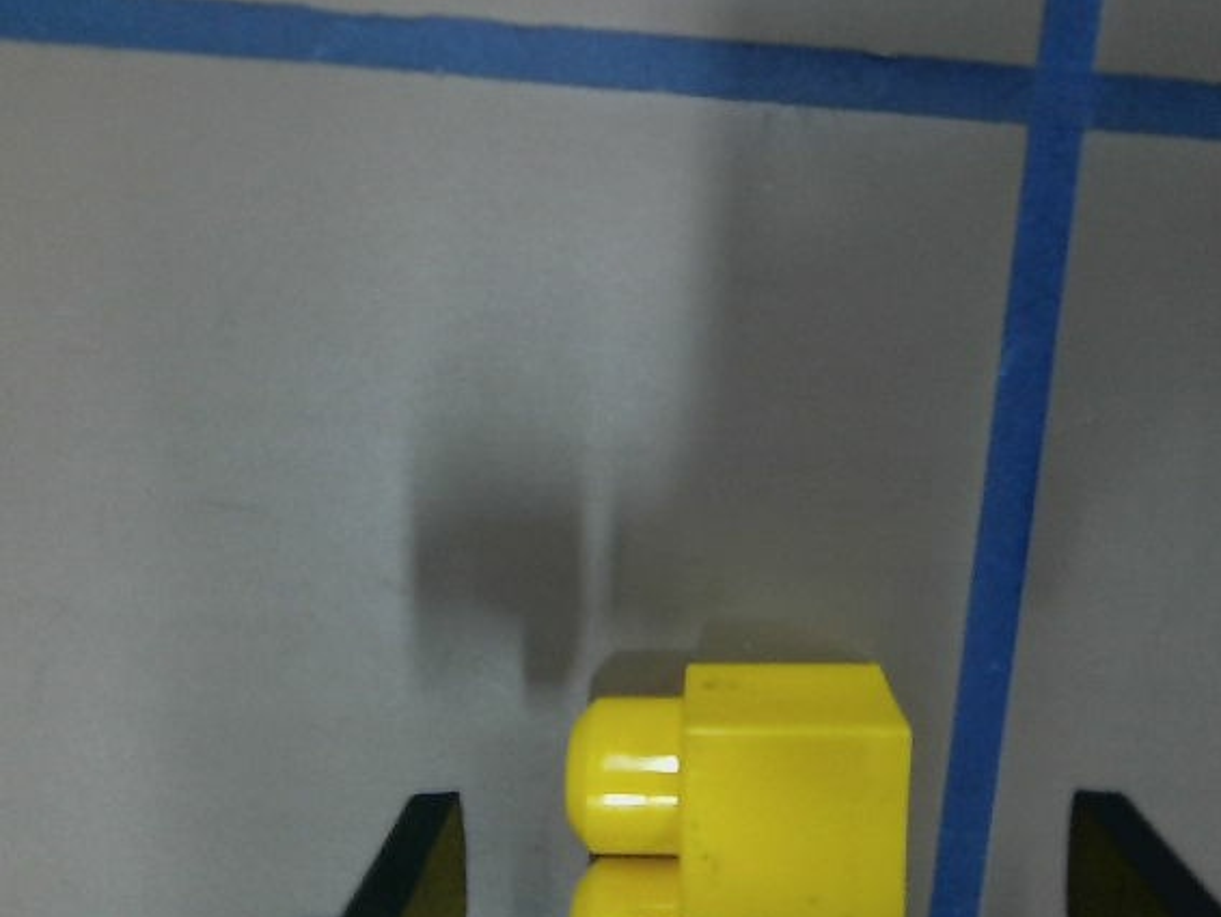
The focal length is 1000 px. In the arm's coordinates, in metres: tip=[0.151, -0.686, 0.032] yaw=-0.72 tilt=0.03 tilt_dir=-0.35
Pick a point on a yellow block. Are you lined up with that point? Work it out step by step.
Yellow block: at (769, 777)
Where the gripper would land: (770, 793)
Gap right in the image ≈ 0.000 m
Gap up in the image ≈ 0.004 m
Image right, in the arm's axes = (cos(yaw), sin(yaw)) = (cos(-0.72), sin(-0.72)) = (0.752, -0.659)
Image up, in the arm's axes = (-sin(yaw), cos(yaw)) = (0.659, 0.752)
Move = gap right · image right + gap up · image up = 0.000 · (0.752, -0.659) + 0.004 · (0.659, 0.752) = (0.003, 0.003) m
Target = tip + move = (0.151, -0.686) + (0.003, 0.003) = (0.154, -0.683) m
Length of the move = √(0.003² + 0.003²) = 0.004 m
Lined up (within 0.02 m)? 0.004 < 0.02, so yes
